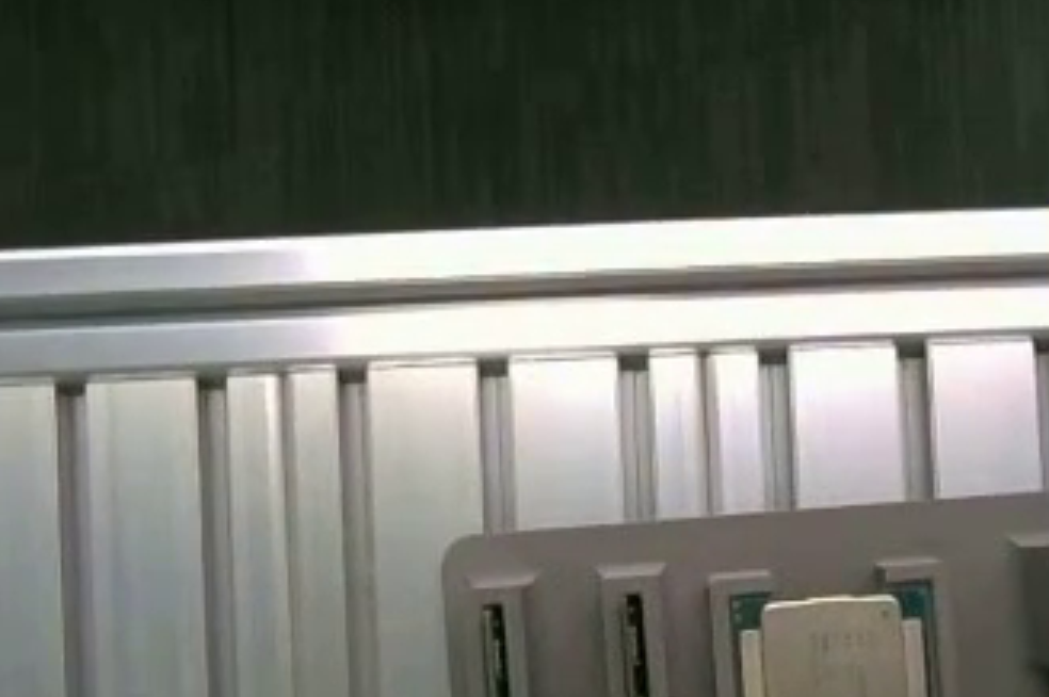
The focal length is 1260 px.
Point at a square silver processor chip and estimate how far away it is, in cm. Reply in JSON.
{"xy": [833, 653], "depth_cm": 33.7}
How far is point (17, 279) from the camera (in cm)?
35.3
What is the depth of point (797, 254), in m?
0.362
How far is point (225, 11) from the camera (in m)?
1.201
